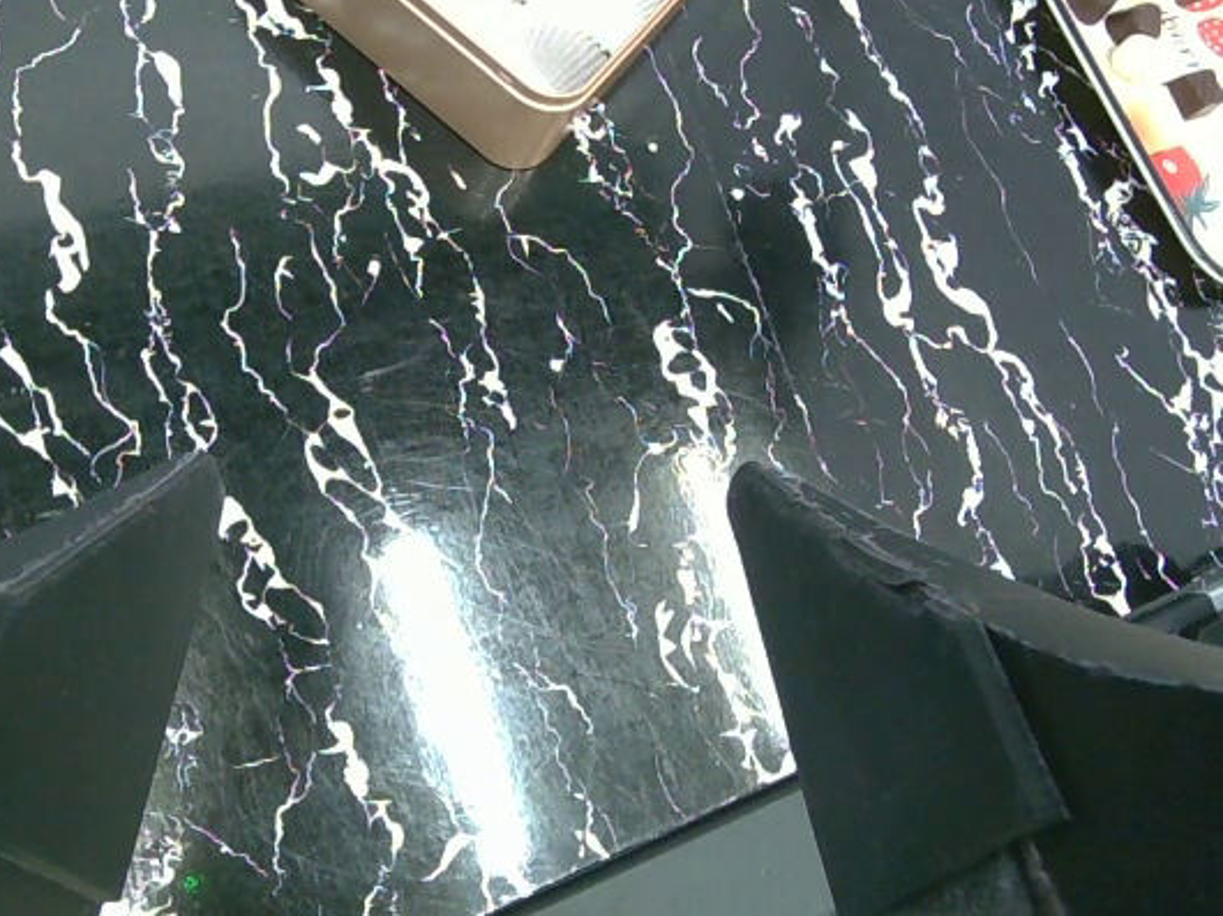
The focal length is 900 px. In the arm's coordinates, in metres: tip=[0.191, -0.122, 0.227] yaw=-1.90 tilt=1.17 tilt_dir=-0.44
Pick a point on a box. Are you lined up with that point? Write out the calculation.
Box: at (513, 121)
Going straight down, the gripper lands at: (340, 572)
Offset right in the picture: about 0.059 m
Offset up in the picture: about 0.186 m
Picture right, in the arm's axes = (cos(yaw), sin(yaw)) = (cos(-1.90), sin(-1.90)) = (-0.323, -0.946)
Picture up, in the arm's axes = (-sin(yaw), cos(yaw)) = (0.946, -0.323)
Move = offset right * picture right + offset up * picture up = 0.059 * (-0.323, -0.946) + 0.186 * (0.946, -0.323) = (0.157, -0.116) m
Target = tip + move = (0.191, -0.122) + (0.157, -0.116) = (0.348, -0.238) m
Length of the move = sqrt(0.157^2 + (-0.116)^2) = 0.195 m
Lined up (within 0.02 m)? 0.195 >= 0.02, so no
